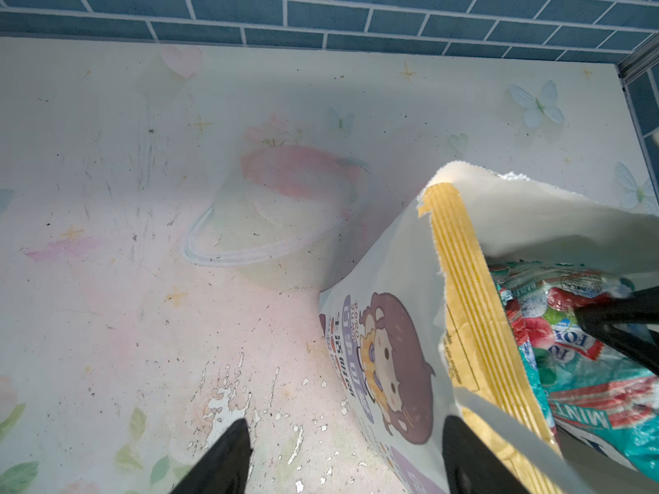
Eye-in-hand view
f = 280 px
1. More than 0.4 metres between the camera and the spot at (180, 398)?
no
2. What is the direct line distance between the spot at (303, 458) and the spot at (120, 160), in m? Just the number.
0.417
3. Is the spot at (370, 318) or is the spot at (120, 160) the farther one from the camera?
spot at (120, 160)
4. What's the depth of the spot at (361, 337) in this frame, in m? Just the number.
0.171
